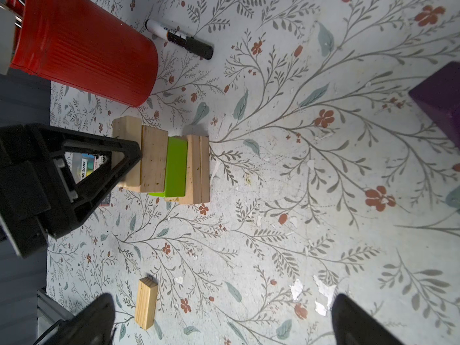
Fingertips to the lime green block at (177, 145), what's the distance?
17.7 cm

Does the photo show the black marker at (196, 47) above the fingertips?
yes

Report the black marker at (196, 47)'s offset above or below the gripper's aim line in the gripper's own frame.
up 10.3 cm

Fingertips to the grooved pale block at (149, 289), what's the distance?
25.8 cm

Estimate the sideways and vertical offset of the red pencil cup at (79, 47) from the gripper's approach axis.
left 16.5 cm / up 10.2 cm

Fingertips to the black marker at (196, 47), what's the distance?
27.2 cm

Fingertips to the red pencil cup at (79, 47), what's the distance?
30.4 cm

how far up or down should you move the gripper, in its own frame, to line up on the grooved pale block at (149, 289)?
down 18.1 cm

